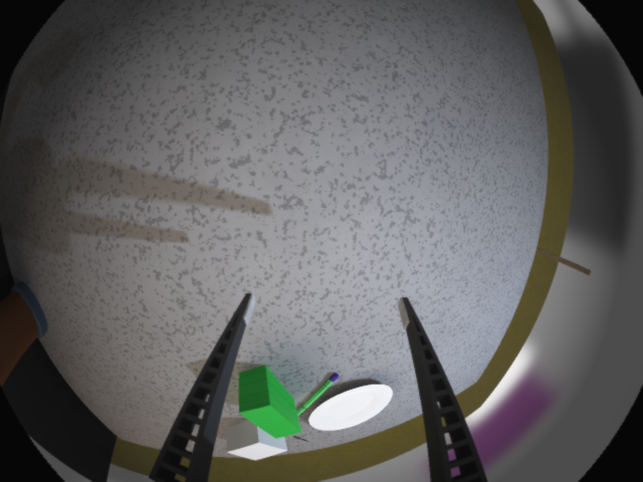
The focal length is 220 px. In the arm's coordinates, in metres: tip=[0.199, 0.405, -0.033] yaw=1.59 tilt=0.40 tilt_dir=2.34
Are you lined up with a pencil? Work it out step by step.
Pencil: pixel (317, 393)
Going straight down, the gripper lands at: (305, 261)
Offset right in the picture ~ 0.011 m
Offset up in the picture ~ -0.193 m
Picture right, in the arm's axes = (cos(yaw), sin(yaw)) = (cos(1.59), sin(1.59)) = (-0.019, 1.000)
Picture up, in the arm's axes = (-sin(yaw), cos(yaw)) = (-1.000, -0.019)
Move = offset right * picture right + offset up * picture up = 0.011 * (-0.019, 1.000) + (-0.193) * (-1.000, -0.019) = (0.193, 0.015) m
Target = tip + move = (0.199, 0.405) + (0.193, 0.015) = (0.392, 0.420) m
Length of the move = sqrt(0.193**2 + 0.015**2) = 0.194 m
Lined up (within 0.02 m)? 0.194 >= 0.02, so no
